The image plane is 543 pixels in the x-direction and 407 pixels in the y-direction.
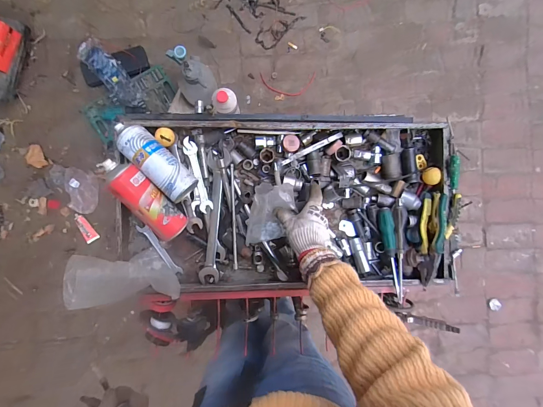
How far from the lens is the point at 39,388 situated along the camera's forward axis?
127.2cm

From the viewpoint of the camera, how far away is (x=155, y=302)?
0.616 meters

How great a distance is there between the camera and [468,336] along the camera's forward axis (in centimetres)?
131.2

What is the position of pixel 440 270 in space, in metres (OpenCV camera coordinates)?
(0.361, 0.143, 0.631)

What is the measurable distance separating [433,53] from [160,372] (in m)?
1.769

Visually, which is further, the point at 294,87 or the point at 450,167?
the point at 294,87

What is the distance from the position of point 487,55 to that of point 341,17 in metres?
0.623

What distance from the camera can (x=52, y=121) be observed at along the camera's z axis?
129.4cm

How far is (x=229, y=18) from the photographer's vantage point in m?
1.267

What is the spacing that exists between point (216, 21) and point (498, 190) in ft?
4.620

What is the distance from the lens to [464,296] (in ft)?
4.474

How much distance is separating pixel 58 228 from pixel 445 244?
1.450 metres

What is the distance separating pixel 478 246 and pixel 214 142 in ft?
4.274

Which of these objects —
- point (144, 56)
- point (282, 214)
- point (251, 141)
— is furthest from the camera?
point (144, 56)

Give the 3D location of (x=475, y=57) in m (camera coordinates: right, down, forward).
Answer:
(0.847, -0.606, 1.227)

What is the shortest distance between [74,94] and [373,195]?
52.70 inches

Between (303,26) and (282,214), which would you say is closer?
(282,214)

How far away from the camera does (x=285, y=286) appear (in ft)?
1.979

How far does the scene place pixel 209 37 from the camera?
126.3cm

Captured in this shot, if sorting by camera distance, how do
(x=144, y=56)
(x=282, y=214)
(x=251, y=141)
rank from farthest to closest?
1. (x=144, y=56)
2. (x=251, y=141)
3. (x=282, y=214)

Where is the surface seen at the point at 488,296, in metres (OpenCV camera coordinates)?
(1.004, 0.432, 1.368)

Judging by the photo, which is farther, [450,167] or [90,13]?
[90,13]

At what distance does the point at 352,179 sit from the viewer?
25.19 inches
